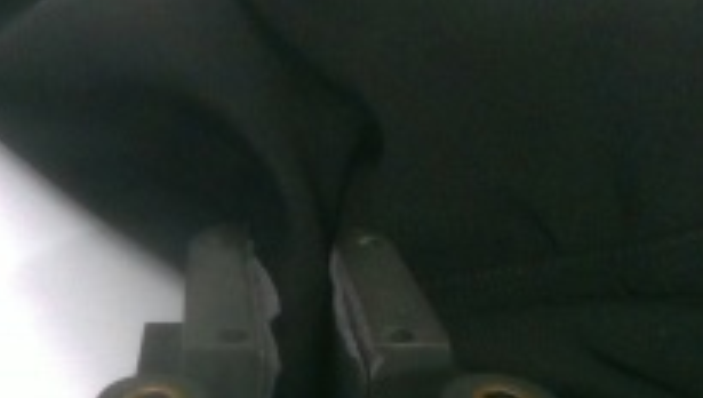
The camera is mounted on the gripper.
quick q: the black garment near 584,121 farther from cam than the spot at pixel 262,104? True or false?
true
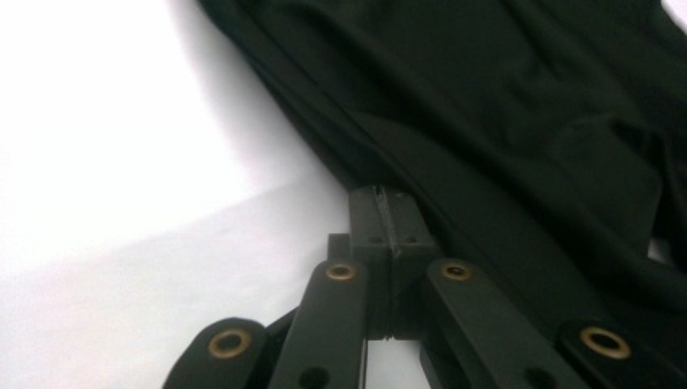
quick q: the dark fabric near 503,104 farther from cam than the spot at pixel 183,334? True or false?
true
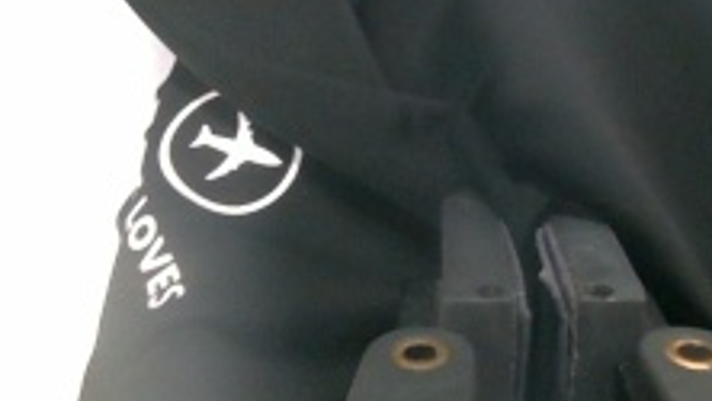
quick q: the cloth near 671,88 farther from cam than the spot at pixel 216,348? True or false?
true
